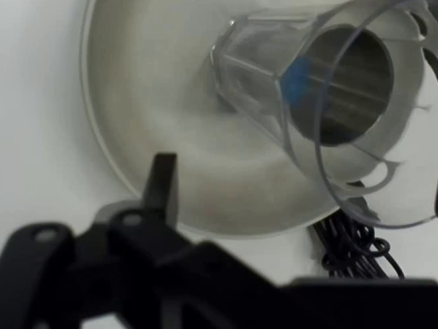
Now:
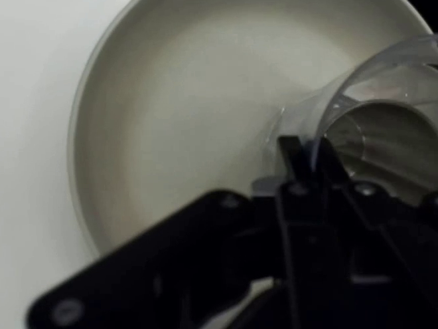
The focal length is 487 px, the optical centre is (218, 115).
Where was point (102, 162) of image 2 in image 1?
[105, 62]
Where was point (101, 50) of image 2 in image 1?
out of view
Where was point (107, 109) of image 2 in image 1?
[112, 10]
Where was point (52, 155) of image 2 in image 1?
[47, 51]
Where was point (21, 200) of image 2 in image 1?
[16, 94]
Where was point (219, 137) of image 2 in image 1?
[212, 44]
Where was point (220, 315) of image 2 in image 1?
on the gripper
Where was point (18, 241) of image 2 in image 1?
[13, 134]
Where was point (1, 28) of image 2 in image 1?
out of view
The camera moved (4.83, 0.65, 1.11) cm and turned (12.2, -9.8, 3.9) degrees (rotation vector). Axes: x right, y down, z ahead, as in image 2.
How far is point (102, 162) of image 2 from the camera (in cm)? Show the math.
Match in image 1: (105, 62)
Lens distortion: small
With the camera's turn undone = (105, 62) rotated by (-12.2, 9.8, -3.9) degrees = (191, 171)
Shift in x = 191 - 102 = 89 px
Pixels from centre = 191 - 218 = -27 px
Depth = (focal length * move right - pixels from centre * move ahead) / shift = (487 * 4.83 - (-27) * 1.11) / 89 = (2352.21 - (-29.97)) / 89 = 2382.18 / 89 = 26.8 cm
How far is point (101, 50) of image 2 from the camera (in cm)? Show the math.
Match in image 1: out of view, so can't triangulate
Depth ~ 24.5 cm
